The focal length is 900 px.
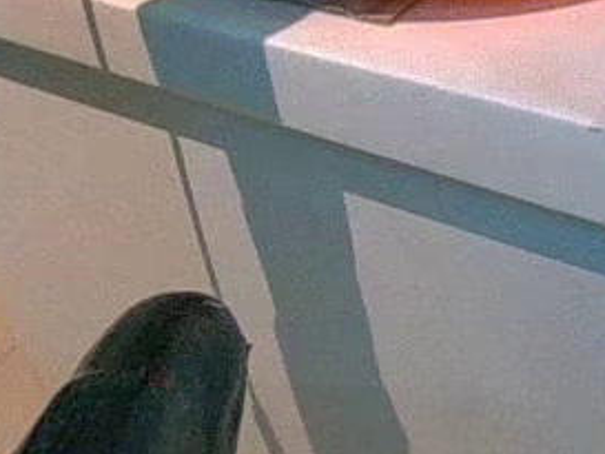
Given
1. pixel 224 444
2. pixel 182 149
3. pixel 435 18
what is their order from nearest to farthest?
pixel 224 444
pixel 435 18
pixel 182 149

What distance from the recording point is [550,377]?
330mm

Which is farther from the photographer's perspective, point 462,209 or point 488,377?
point 488,377

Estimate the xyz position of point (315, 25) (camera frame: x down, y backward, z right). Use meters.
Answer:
(-0.067, -0.306, 0.005)

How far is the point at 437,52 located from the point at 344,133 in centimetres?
4.5

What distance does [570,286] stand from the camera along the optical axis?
0.954 ft

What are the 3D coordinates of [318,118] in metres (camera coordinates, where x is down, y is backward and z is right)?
(-0.037, -0.313, 0.006)

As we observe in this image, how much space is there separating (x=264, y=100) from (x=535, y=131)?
11.1 centimetres

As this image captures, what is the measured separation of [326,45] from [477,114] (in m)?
0.060

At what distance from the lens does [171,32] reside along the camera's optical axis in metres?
0.342

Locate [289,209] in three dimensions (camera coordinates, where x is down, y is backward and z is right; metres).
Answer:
(-0.007, -0.384, -0.005)

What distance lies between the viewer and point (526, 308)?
0.315 metres

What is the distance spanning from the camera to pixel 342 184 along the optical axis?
34.6 cm

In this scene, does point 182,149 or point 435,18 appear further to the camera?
point 182,149

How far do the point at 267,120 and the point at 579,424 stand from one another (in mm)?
167

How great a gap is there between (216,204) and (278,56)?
0.128 meters

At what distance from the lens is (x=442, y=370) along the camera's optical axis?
37.9 centimetres

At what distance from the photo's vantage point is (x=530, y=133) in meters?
0.251

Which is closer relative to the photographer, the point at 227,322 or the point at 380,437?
the point at 227,322

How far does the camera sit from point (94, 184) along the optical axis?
0.490 m

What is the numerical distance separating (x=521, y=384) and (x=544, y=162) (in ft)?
0.400

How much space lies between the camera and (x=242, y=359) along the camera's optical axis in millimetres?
106

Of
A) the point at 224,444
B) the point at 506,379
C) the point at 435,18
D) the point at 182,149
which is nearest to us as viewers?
the point at 224,444
